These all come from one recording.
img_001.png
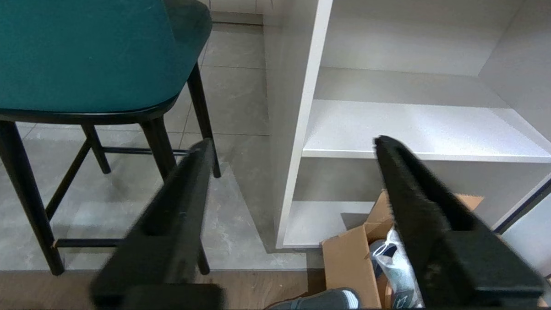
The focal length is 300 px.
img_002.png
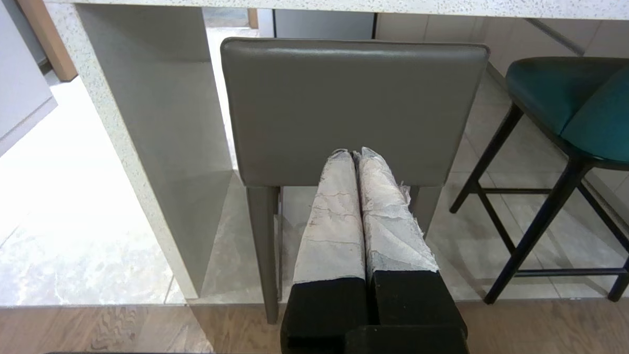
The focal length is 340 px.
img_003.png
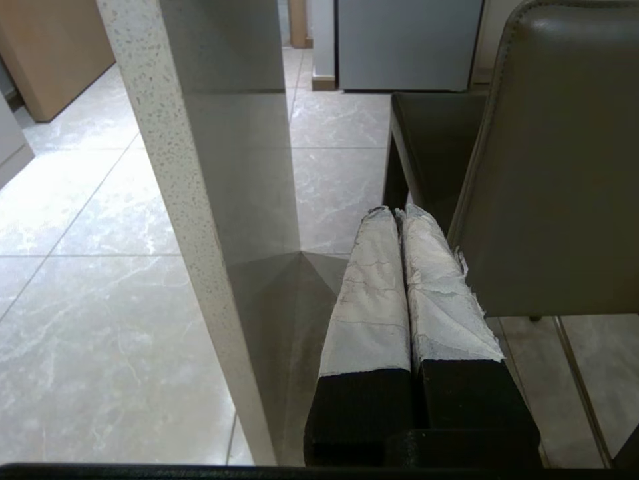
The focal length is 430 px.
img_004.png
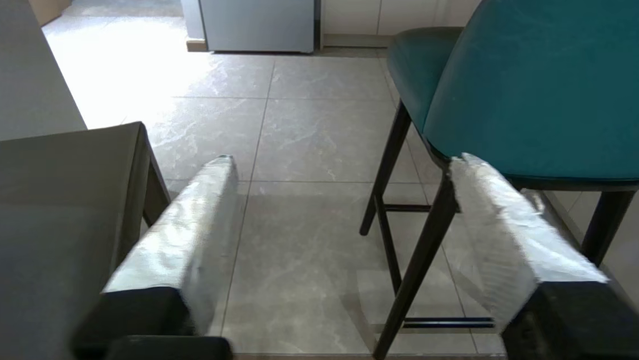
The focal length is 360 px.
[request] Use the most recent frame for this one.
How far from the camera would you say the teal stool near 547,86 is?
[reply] The teal stool near 547,86 has a depth from the camera of 35.9 centimetres.
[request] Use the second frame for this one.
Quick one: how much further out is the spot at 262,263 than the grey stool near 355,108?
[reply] Taking the grey stool near 355,108 as the reference, the spot at 262,263 is farther away by 26.4 centimetres.
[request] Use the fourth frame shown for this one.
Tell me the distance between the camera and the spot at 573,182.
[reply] Looking through the camera, the spot at 573,182 is about 47.2 centimetres away.
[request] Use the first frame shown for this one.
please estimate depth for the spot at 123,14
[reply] The estimated depth of the spot at 123,14 from the camera is 34.0 centimetres.
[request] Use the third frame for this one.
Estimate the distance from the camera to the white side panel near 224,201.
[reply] Relative to the camera, the white side panel near 224,201 sits at a depth of 43.3 centimetres.
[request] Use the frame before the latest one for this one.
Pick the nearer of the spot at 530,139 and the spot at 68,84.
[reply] From the camera's viewpoint, the closer of the spot at 530,139 and the spot at 68,84 is the spot at 530,139.
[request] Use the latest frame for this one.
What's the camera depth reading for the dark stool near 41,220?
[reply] From where the picture was taken, the dark stool near 41,220 is about 34.5 centimetres away.
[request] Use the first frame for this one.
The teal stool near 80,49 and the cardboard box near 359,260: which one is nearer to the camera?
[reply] When the teal stool near 80,49 and the cardboard box near 359,260 are compared by distance to the camera, the closer is the teal stool.
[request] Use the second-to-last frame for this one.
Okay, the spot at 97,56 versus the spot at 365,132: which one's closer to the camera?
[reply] Looking at the spot at 97,56 and the spot at 365,132, the camera sits closer to the spot at 365,132.
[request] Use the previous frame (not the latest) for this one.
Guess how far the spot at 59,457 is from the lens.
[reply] Seen from the camera, the spot at 59,457 lies at a depth of 84.3 centimetres.
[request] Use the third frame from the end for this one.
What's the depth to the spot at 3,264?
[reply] From the lens, the spot at 3,264 is about 111.0 centimetres away.
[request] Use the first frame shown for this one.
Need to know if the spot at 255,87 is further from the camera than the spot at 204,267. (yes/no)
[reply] yes
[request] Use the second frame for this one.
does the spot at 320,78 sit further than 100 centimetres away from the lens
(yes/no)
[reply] no
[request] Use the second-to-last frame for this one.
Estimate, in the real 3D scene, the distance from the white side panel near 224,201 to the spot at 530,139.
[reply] In the real scene, the white side panel near 224,201 and the spot at 530,139 are separated by 28.5 centimetres, point to point.
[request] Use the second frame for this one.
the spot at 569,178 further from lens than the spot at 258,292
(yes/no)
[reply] no
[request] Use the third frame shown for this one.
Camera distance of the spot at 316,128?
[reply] The camera sees the spot at 316,128 at a depth of 178.4 centimetres.
